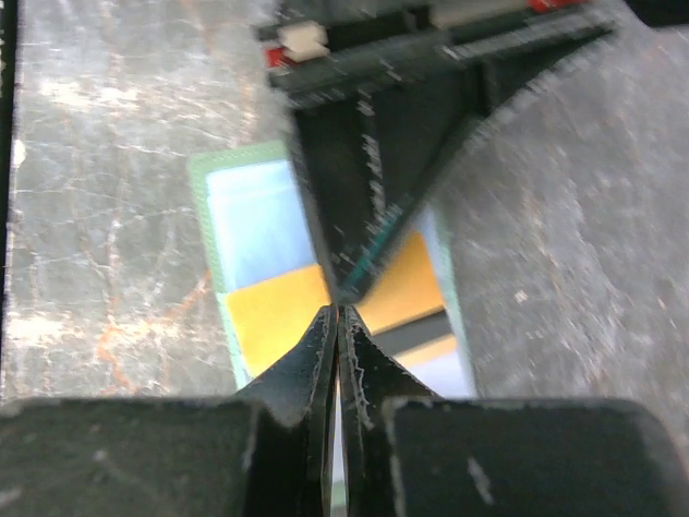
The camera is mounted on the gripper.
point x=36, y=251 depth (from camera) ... 19.2 cm
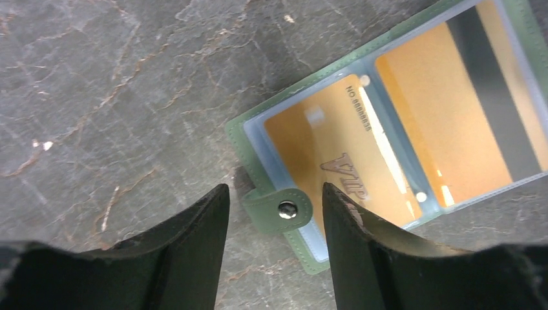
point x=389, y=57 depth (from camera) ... 13.3 cm
